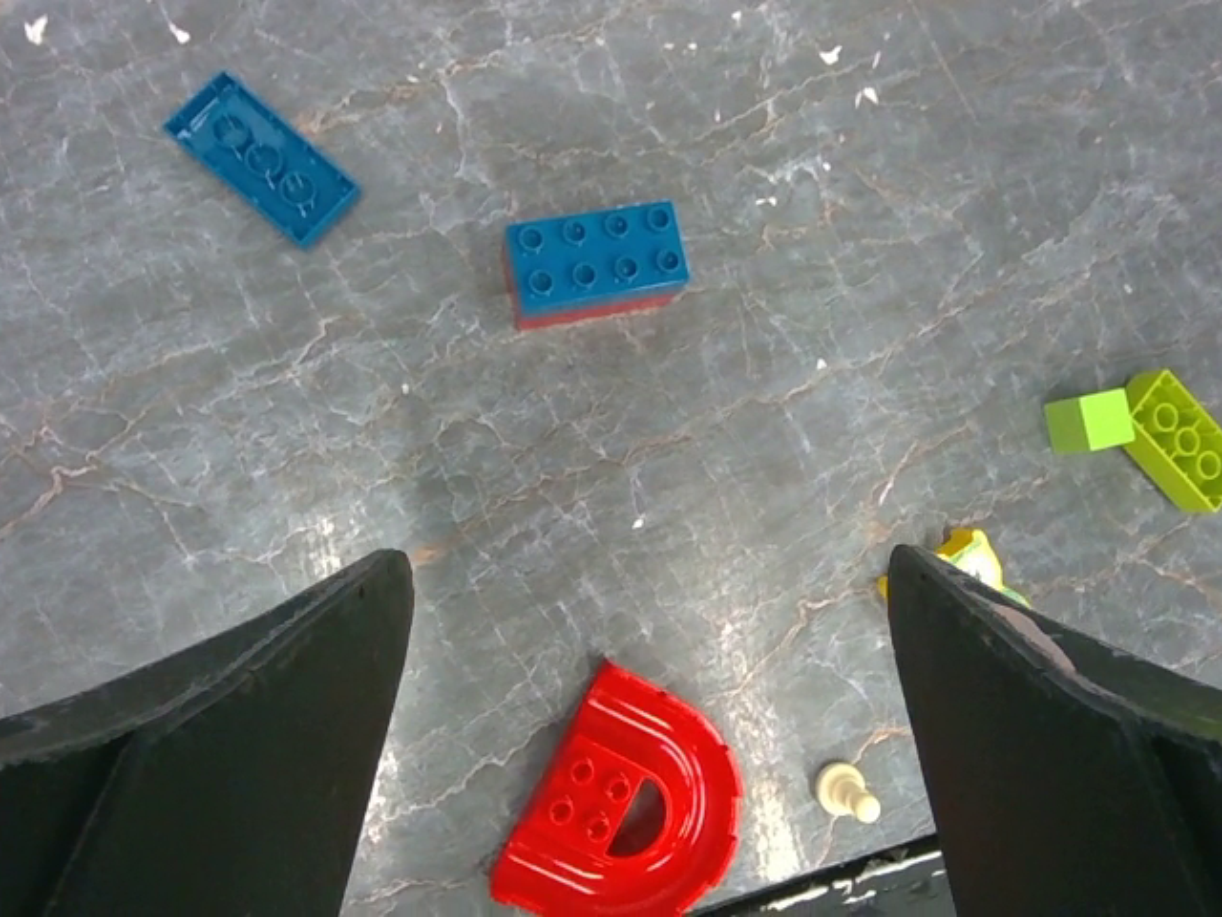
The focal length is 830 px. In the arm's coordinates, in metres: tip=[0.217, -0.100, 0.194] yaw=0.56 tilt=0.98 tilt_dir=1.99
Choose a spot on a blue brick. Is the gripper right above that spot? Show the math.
Blue brick: at (230, 132)
Spot straight below the gripper: (552, 547)
Error right in the picture ≈ -0.121 m
Error up in the picture ≈ 0.154 m
Picture right, in the arm's axes = (cos(yaw), sin(yaw)) = (cos(0.56), sin(0.56)) = (0.847, 0.531)
Picture up, in the arm's axes = (-sin(yaw), cos(yaw)) = (-0.531, 0.847)
Move = error right × picture right + error up × picture up = -0.121 × (0.847, 0.531) + 0.154 × (-0.531, 0.847) = (-0.184, 0.066) m
New position = tip + move = (0.217, -0.100) + (-0.184, 0.066) = (0.033, -0.034) m
Distance to move = √((-0.184)² + 0.066²) = 0.195 m
Lined up (within 0.02 m)? 0.195 ≥ 0.02, so no
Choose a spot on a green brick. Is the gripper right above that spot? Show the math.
Green brick: at (1091, 421)
Spot straight below the gripper: (552, 547)
Error right in the picture ≈ 0.234 m
Error up in the picture ≈ 0.054 m
Picture right, in the arm's axes = (cos(yaw), sin(yaw)) = (cos(0.56), sin(0.56)) = (0.847, 0.531)
Picture up, in the arm's axes = (-sin(yaw), cos(yaw)) = (-0.531, 0.847)
Move = error right × picture right + error up × picture up = 0.234 × (0.847, 0.531) + 0.054 × (-0.531, 0.847) = (0.170, 0.170) m
New position = tip + move = (0.217, -0.100) + (0.170, 0.170) = (0.387, 0.070) m
Distance to move = √(0.170² + 0.170²) = 0.240 m
Lined up (within 0.02 m)? 0.240 ≥ 0.02, so no
